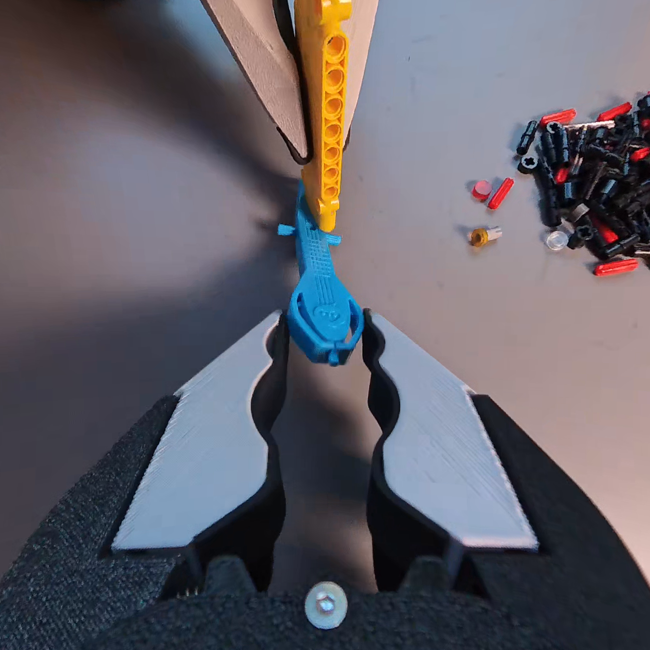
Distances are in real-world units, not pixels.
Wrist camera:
| line length point [283, 423] to point [333, 359] | 5 centimetres |
| foreground pick, point [333, 359] vs point [283, 423] | Point [333, 359] |
| range point [360, 620] to point [435, 546] | 2 centimetres |
| sensor-to-point [368, 255] distance | 18 centimetres |
| depth margin point [131, 230] over point [360, 620] | 14 centimetres |
| point [209, 258] range from camera | 18 centimetres |
| point [435, 546] camera depth | 6 centimetres |
